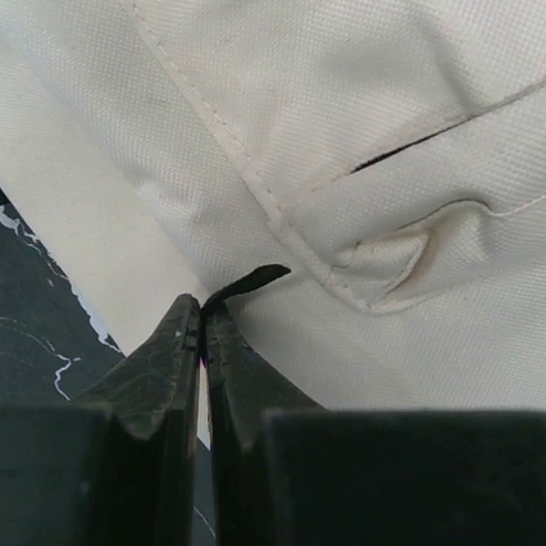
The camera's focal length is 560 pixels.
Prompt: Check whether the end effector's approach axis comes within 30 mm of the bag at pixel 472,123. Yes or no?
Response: No.

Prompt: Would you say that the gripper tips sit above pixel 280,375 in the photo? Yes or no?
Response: Yes.

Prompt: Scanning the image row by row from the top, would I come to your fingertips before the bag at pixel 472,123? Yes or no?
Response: No.

